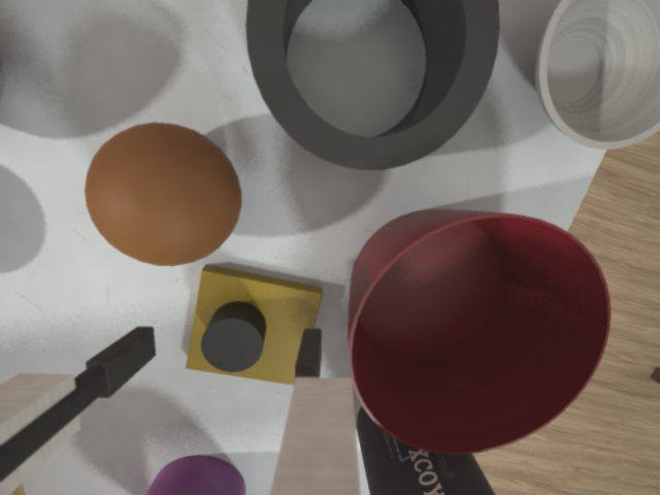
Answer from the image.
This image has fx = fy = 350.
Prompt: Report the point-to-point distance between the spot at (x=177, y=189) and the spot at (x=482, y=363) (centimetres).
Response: 19.7 cm

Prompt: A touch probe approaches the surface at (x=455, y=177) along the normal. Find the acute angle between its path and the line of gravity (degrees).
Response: 0 deg

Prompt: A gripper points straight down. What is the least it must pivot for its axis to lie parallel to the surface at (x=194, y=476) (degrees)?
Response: 4 deg

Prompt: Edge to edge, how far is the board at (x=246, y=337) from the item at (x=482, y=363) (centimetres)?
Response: 1.6 cm

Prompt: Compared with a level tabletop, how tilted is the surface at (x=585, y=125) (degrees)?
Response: 56 deg

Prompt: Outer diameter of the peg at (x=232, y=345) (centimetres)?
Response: 3.4 cm

